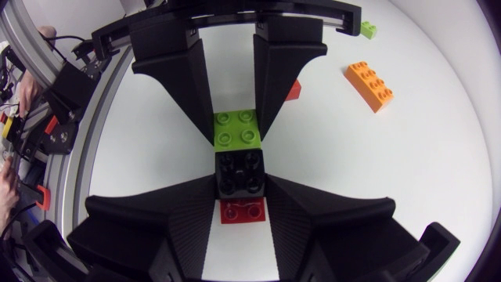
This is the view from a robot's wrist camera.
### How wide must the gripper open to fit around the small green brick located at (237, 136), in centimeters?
3.0 centimeters

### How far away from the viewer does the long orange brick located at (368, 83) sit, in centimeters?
16.4 centimeters

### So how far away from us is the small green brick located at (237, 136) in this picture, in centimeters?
12.0 centimeters

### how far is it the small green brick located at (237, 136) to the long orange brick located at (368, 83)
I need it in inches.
6.5 inches

